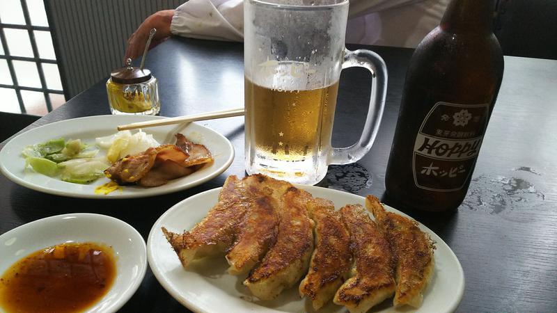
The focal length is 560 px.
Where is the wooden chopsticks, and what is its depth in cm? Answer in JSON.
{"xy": [184, 119], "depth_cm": 57.5}
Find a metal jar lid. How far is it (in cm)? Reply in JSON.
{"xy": [130, 74], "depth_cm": 60.6}
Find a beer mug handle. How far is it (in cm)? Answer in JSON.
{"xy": [373, 108], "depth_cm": 51.1}
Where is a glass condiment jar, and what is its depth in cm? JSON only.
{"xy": [133, 91], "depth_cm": 60.9}
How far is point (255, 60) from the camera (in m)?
0.474
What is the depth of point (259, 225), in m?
0.412
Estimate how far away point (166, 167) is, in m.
0.492
